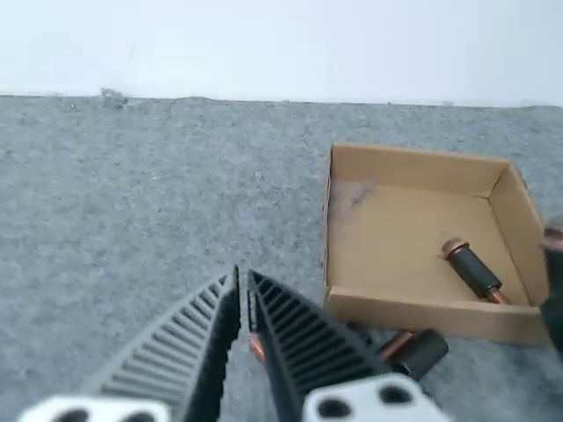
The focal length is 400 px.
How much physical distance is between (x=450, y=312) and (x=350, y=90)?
34.1 centimetres

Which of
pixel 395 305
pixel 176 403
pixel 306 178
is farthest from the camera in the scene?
pixel 306 178

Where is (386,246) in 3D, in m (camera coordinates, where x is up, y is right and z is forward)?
(-0.024, 0.086, 0.322)

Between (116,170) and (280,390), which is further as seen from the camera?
(116,170)

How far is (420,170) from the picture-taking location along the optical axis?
0.36 m

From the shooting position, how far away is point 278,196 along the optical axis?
0.34 meters

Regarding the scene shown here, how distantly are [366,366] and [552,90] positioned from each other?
0.54m

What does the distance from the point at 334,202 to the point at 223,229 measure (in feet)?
0.34

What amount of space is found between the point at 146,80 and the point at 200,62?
0.251ft

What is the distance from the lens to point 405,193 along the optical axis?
36.3 cm

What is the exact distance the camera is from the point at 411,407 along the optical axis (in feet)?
0.23

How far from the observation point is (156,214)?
1.065ft

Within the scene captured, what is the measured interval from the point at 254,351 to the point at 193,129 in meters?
0.24

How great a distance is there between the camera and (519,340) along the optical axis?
256 mm

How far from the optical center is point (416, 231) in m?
0.33

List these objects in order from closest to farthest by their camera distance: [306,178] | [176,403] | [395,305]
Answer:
[176,403]
[395,305]
[306,178]

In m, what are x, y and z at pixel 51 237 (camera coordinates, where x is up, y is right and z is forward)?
(-0.016, -0.178, 0.309)

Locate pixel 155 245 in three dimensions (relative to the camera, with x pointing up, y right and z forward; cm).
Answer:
(-2.2, -9.6, 30.3)

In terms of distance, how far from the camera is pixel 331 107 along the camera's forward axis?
43.3 centimetres

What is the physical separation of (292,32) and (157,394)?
451 millimetres

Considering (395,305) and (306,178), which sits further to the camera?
(306,178)

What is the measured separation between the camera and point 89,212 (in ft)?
1.07
